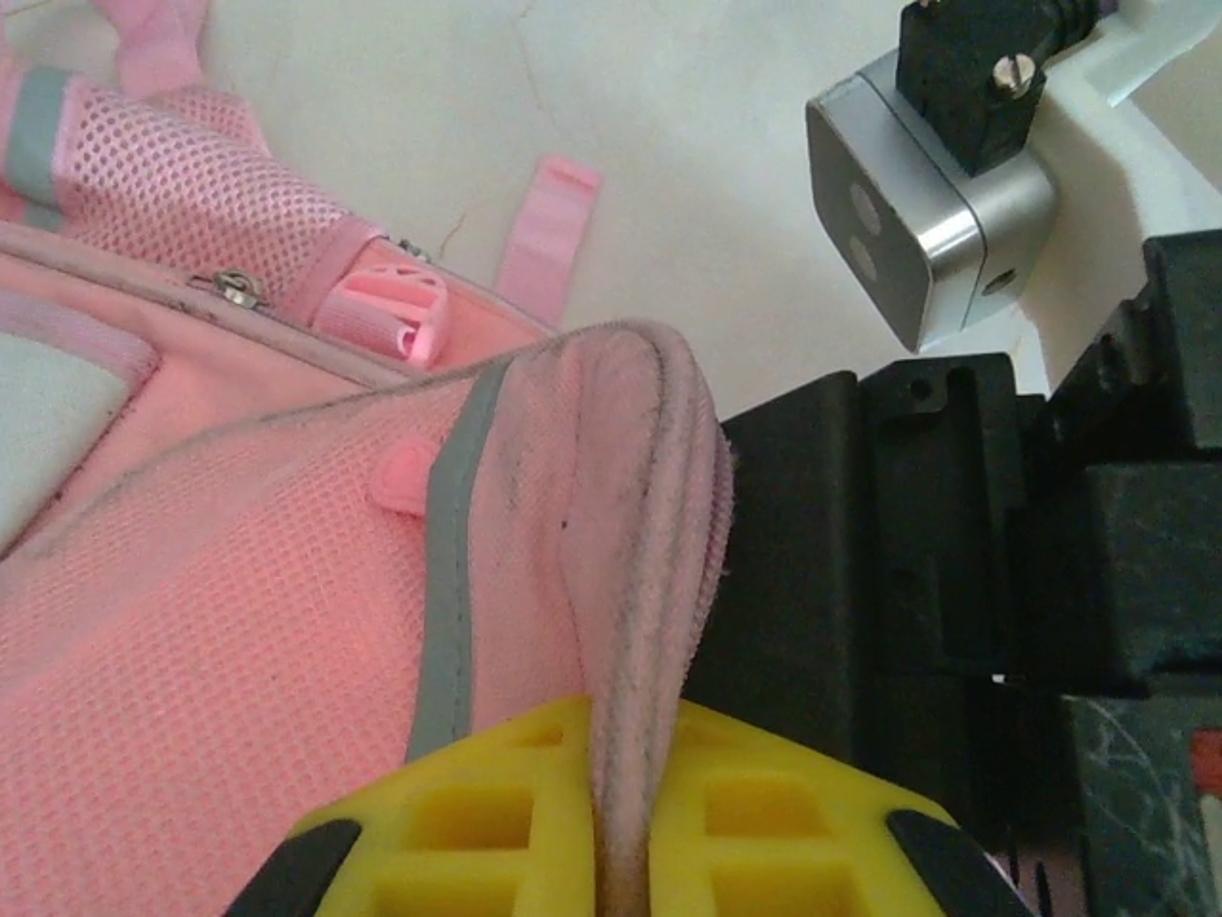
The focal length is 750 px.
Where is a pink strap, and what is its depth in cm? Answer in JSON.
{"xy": [545, 239], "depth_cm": 29.6}
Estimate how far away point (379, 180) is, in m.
0.28
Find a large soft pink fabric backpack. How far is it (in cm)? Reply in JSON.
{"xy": [337, 516], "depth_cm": 16.4}
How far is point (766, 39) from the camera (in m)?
0.38
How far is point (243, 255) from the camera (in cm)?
21.3
